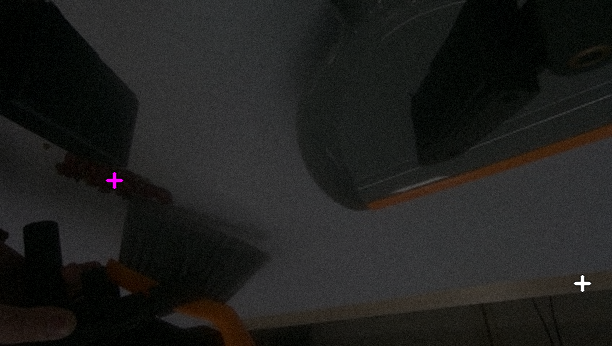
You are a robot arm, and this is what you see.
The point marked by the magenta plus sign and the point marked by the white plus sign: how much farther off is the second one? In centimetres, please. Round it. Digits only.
7
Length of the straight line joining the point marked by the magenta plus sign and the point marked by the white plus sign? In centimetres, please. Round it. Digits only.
49
